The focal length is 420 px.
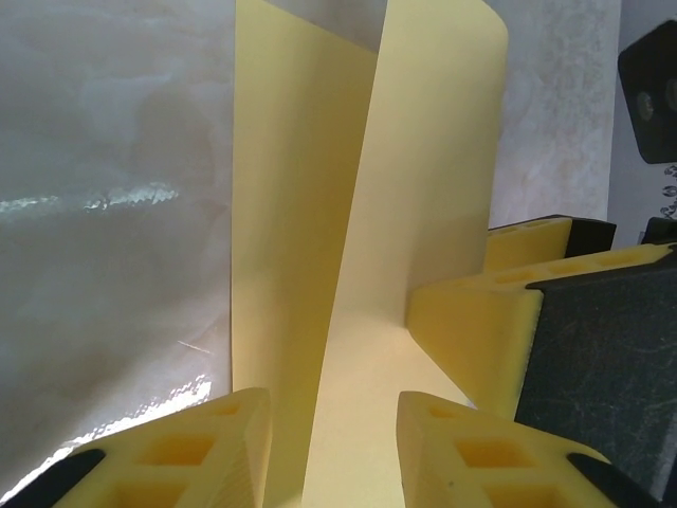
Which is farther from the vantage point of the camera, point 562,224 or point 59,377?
point 562,224

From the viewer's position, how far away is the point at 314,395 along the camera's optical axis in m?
0.15

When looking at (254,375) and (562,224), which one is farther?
(562,224)

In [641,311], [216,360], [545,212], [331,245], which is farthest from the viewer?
[545,212]

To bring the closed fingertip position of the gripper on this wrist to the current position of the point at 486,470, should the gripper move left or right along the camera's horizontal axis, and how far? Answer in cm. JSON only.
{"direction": "right", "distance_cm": 2.1}

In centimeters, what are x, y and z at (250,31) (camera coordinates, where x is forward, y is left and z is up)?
(11.5, 2.3, 6.3)

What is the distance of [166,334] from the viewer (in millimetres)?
108

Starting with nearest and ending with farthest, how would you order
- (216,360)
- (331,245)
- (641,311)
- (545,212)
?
(641,311)
(216,360)
(331,245)
(545,212)

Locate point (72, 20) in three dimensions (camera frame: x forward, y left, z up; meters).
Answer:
(0.085, 0.054, 0.049)

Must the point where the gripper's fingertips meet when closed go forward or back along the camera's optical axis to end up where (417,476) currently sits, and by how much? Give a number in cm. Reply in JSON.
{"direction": "back", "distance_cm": 2.0}

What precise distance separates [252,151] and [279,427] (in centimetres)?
9.0

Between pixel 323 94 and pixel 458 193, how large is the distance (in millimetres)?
55

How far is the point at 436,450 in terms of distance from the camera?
64 mm

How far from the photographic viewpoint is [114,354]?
0.323ft

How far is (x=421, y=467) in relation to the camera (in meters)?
0.07

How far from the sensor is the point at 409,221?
122mm

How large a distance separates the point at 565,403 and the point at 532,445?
2.8 cm

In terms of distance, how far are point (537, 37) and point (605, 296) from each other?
0.25 metres

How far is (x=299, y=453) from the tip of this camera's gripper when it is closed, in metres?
0.07

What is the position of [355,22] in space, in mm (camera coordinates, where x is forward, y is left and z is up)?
(144, -8, 82)

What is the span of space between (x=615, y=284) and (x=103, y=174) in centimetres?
11.1

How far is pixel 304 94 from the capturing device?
0.13 metres

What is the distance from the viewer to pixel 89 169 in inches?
3.57

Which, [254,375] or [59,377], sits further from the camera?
[254,375]

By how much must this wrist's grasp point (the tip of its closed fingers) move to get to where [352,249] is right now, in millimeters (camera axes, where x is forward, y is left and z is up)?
(21, -5, 37)

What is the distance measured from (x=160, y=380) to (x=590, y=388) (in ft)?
0.33

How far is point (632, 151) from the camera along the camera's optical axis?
0.51 meters
